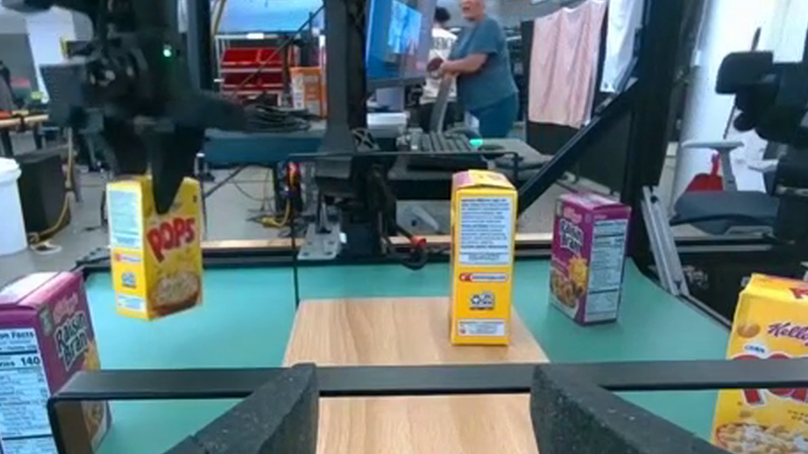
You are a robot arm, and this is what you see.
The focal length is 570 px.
1. What left-right shift would put the TCP in line with the pink box at (29, 332)? Report lengths in mm. Reply in plain English.
That's 214 mm left.
2. What's the distance to the pink box at (29, 332) from the camera position? Report lengths in mm. Reply in plain English.
334 mm.
